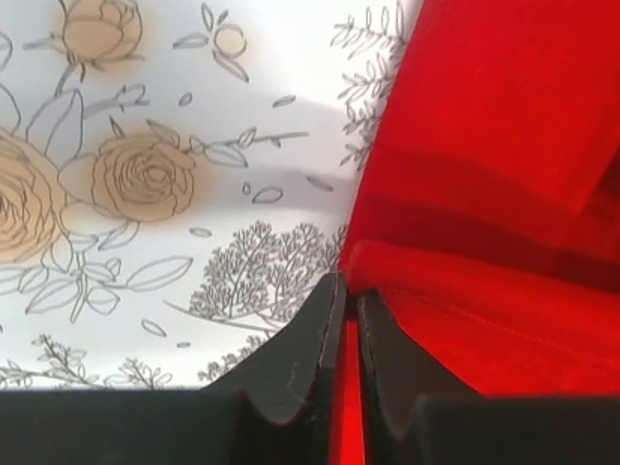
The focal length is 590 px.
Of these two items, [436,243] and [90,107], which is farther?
[436,243]

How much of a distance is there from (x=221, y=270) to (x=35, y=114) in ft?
0.21

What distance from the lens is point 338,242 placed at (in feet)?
0.59

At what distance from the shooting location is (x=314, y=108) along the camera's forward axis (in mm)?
157

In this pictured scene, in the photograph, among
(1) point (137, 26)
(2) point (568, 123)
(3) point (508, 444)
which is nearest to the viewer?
(3) point (508, 444)

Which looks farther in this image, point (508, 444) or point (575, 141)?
point (575, 141)

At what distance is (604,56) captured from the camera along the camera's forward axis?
157 mm

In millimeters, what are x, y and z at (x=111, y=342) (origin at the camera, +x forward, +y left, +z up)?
(186, 61, -34)

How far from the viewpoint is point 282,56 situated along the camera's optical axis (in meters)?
0.15

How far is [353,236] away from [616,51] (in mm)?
91

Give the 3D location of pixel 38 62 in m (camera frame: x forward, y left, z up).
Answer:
(0.142, 0.064, 0.040)

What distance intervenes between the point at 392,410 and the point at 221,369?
0.449 ft

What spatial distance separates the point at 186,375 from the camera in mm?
197

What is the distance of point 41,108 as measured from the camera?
147mm

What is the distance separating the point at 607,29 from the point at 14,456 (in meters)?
0.17

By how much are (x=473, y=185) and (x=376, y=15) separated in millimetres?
58

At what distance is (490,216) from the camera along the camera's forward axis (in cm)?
17.8

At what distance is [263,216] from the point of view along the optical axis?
0.562 ft

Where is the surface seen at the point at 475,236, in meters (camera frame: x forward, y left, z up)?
(0.181, -0.052, -0.001)

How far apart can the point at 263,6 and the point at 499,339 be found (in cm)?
12.3

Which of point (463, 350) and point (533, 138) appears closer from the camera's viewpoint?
point (533, 138)

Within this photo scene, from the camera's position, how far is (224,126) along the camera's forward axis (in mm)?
156

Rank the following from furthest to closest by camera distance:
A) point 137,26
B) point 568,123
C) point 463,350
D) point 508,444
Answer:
point 463,350 > point 568,123 > point 137,26 > point 508,444
